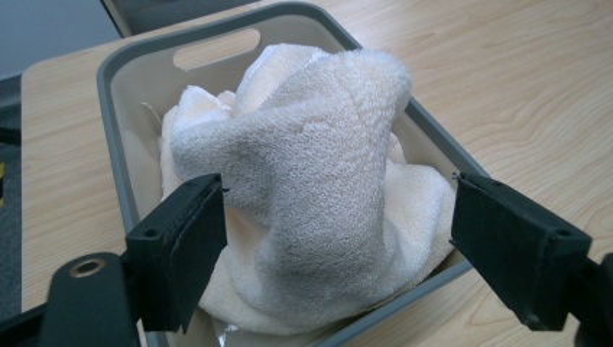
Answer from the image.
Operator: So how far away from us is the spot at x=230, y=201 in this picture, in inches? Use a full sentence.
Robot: The spot at x=230, y=201 sits 6.1 in from the camera.
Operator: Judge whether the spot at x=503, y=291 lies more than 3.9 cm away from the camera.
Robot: yes
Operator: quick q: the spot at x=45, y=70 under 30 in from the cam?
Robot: yes
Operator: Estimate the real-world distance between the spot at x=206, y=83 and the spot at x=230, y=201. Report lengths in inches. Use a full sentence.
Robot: A straight line from the spot at x=206, y=83 to the spot at x=230, y=201 would be 7.6 in long.
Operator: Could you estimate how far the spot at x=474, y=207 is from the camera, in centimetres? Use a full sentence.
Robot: Along the camera's viewing axis, the spot at x=474, y=207 is 8.8 cm out.
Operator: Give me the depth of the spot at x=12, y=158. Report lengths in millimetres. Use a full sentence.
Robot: Looking through the camera, the spot at x=12, y=158 is about 1052 mm away.
